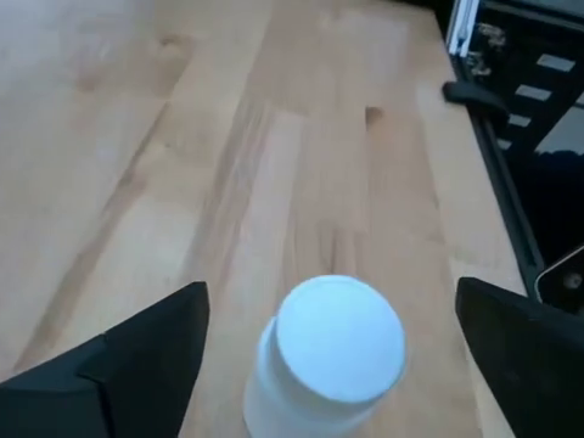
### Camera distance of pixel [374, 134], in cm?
about 28.4 cm

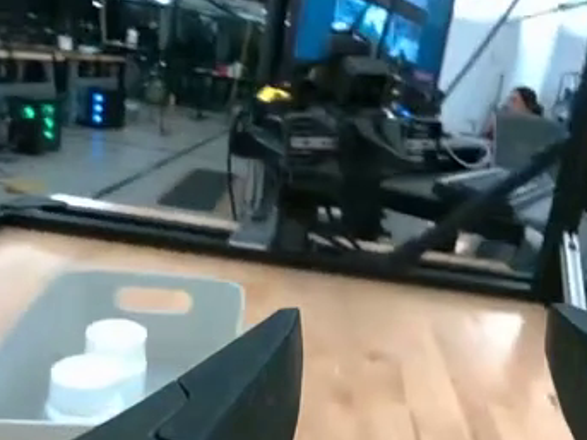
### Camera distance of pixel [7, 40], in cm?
about 409.8 cm

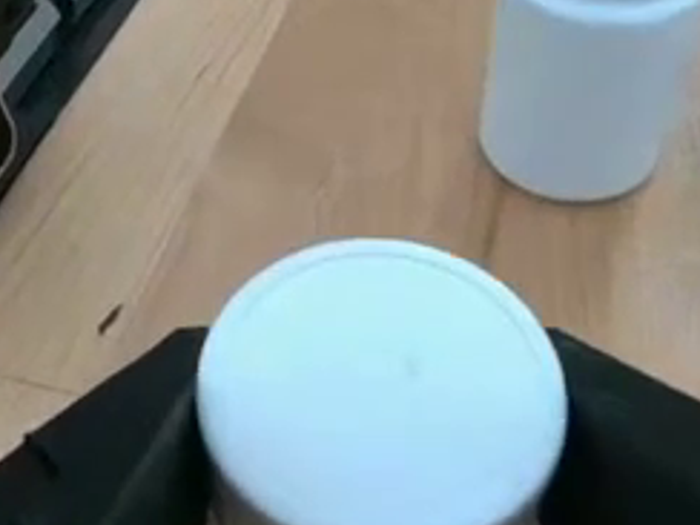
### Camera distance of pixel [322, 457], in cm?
about 8.4 cm

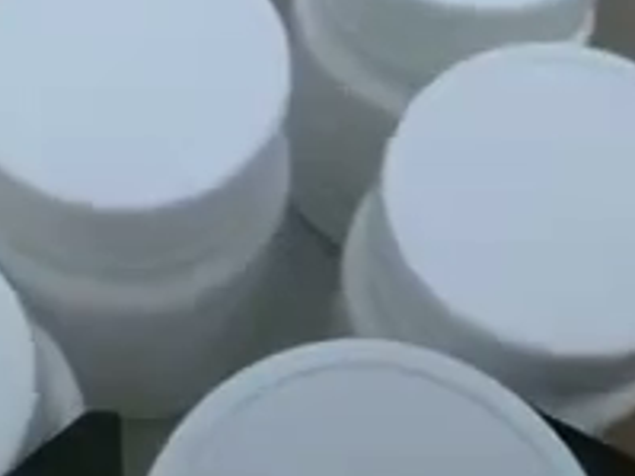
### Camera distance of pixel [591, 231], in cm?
about 10.2 cm

